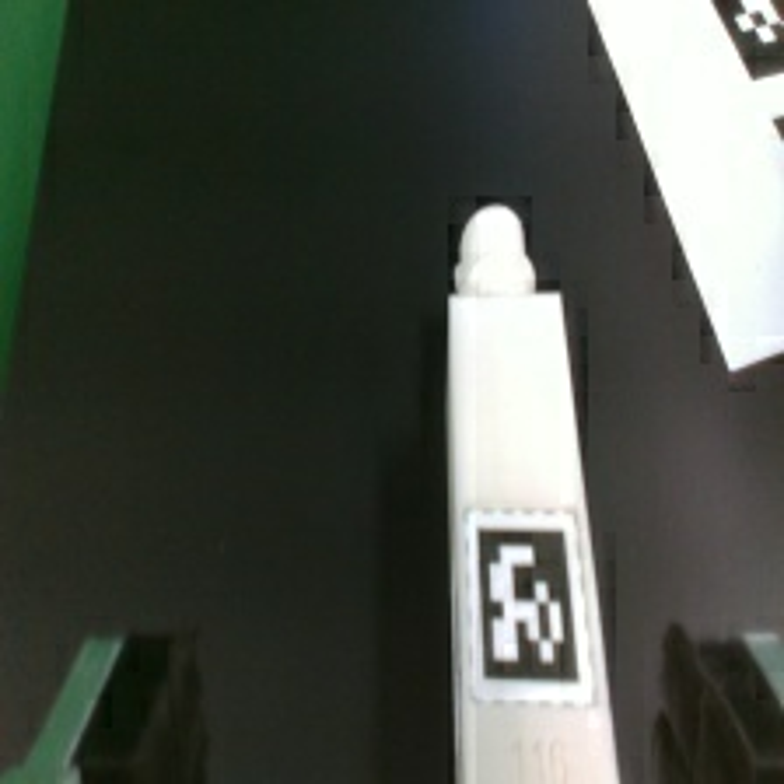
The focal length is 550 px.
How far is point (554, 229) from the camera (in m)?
0.201
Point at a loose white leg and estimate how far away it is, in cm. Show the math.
Position in the image: (519, 474)
Endpoints: (450, 500), (583, 493)
Size in pixels = √((583 - 450)² + (500 - 493)²) = 133 px
True size ≈ 3.1 cm
Distance = focal length × true size / size in pixels = 550 × 3.1 / 133 = 12.8 cm
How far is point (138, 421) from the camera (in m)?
0.179
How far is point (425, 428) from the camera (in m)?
0.173
